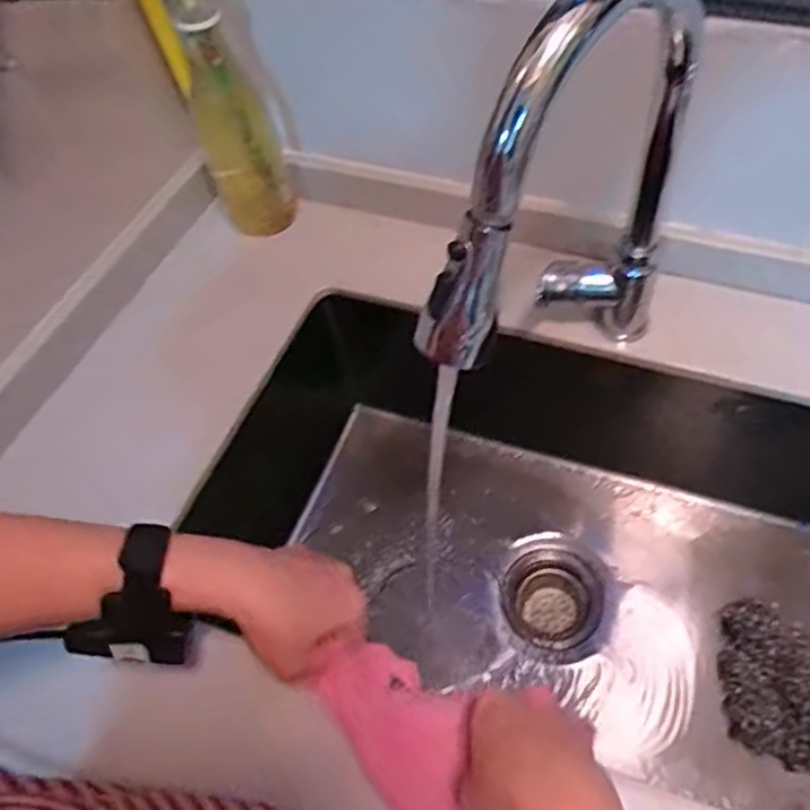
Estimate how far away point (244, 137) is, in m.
0.641
